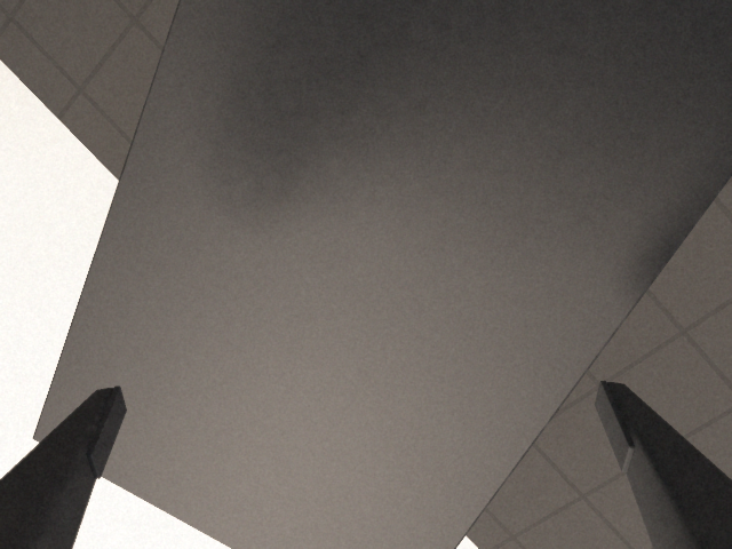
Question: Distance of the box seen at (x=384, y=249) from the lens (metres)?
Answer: Estimated at 0.164 metres.

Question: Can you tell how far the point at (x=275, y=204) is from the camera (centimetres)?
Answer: That's 16.6 centimetres.

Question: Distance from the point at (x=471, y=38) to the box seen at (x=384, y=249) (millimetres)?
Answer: Looks like 51 millimetres.

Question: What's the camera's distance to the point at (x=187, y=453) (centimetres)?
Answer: Roughly 19.8 centimetres.

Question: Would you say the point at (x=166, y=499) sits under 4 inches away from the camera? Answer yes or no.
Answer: no

